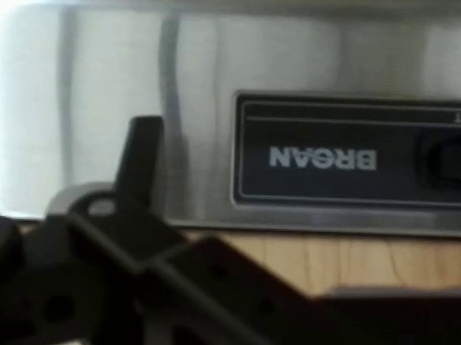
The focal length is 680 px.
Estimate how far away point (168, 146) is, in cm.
18.9
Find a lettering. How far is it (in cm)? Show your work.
Position in the image: (285, 158)
Edges: (268, 156), (376, 160)
Size in the image = √((376 - 268)² + (160 - 156)²) = 108 px
Physical size ≈ 2.9 cm
Distance = focal length · physical size / size in the image = 680 · 2.9 / 108 = 18.3 cm
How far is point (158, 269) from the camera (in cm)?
9.1
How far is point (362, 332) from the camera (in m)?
0.078
